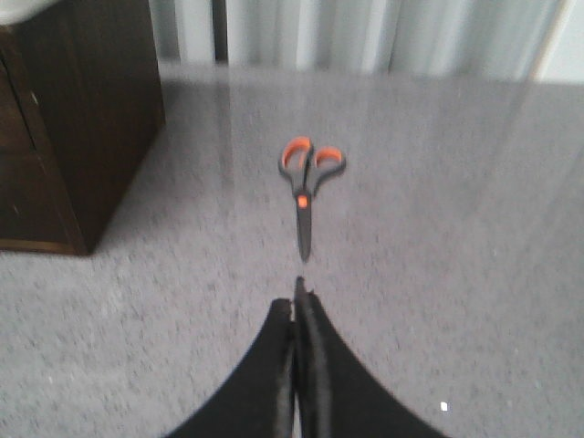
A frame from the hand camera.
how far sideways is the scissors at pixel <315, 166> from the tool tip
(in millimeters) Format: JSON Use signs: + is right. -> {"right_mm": 24}
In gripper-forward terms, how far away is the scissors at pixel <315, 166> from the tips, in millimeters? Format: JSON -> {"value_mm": 405}
